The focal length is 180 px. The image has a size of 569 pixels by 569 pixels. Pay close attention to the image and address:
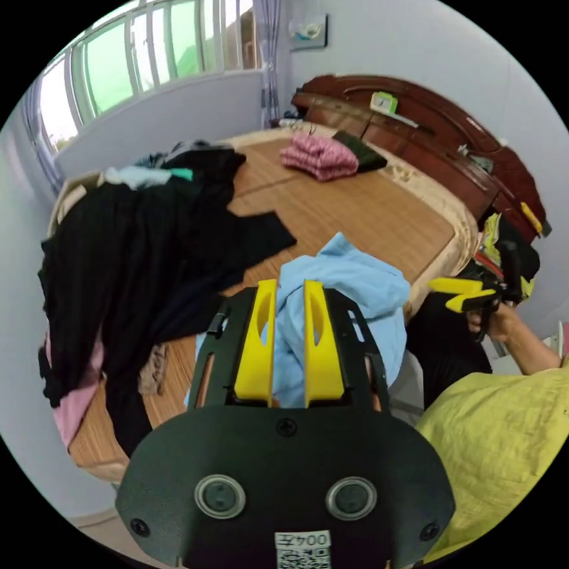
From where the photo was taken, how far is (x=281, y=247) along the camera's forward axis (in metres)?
0.535

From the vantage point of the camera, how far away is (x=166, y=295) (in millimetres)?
374

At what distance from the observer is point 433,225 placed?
0.640 m

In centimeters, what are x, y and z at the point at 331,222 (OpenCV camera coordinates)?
(16.6, -21.9, 61.0)

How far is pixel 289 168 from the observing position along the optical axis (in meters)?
0.809

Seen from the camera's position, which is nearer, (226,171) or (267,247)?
(267,247)

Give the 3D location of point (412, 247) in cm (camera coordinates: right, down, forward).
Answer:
(46.4, -13.5, 55.8)

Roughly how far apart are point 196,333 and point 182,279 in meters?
0.137

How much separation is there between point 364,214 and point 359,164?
0.410 m

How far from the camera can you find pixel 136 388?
0.309 m

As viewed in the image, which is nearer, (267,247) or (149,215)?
(149,215)

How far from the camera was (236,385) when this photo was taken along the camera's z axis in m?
0.063

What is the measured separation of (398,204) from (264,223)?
637 mm

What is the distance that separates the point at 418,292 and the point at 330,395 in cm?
56.3

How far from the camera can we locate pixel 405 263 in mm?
517

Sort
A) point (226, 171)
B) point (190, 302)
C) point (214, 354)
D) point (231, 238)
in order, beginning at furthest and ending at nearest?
point (226, 171) → point (231, 238) → point (190, 302) → point (214, 354)

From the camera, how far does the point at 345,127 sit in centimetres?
102.4

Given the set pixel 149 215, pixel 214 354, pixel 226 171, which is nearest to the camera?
pixel 214 354

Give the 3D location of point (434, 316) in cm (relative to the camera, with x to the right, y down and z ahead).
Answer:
(45.1, 9.4, 42.9)

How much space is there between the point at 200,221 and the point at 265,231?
211 millimetres

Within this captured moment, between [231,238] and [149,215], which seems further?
[231,238]

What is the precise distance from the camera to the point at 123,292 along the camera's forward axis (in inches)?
10.99

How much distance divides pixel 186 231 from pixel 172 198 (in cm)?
9.0
